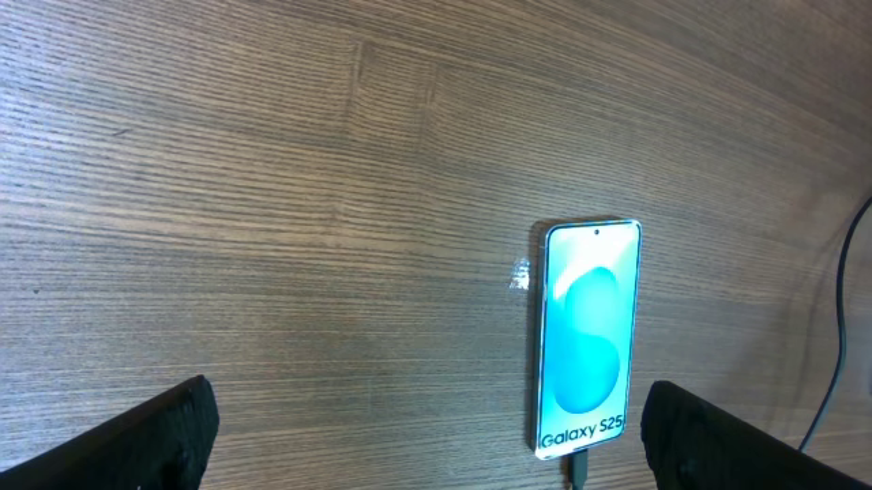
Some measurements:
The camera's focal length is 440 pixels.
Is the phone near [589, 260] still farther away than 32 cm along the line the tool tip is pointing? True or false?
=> false
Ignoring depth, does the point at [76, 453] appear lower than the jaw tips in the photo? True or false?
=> true
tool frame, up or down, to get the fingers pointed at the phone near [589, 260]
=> down
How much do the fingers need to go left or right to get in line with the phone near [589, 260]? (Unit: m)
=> right 0.090 m
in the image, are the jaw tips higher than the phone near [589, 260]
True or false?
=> false
